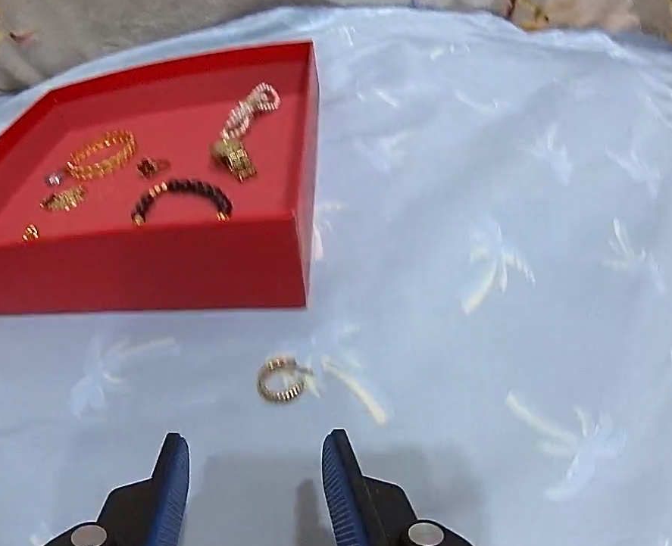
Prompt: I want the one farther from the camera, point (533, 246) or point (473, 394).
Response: point (533, 246)

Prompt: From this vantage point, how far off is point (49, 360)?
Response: about 183 millimeters

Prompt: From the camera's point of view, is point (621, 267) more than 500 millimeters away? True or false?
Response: false

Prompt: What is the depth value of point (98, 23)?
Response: about 436 millimeters

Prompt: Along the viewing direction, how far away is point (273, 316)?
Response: about 198 millimeters

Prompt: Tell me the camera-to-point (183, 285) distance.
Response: about 190 millimeters

